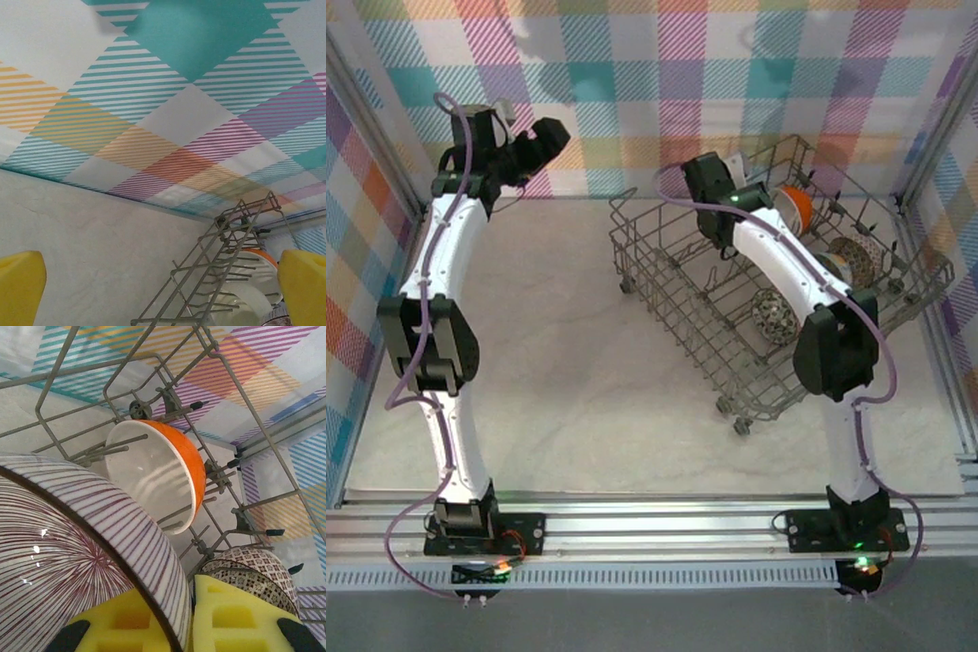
Taking depth into account, the brown-patterned bowl at x=254, y=564 and the spot at x=269, y=622 are 23.1 cm apart.
Between the spot at x=209, y=600 and the brown-patterned bowl at x=254, y=564, the lens is nearest to the spot at x=209, y=600.
The camera sees the spot at x=35, y=610 at a depth of 12.8 cm.
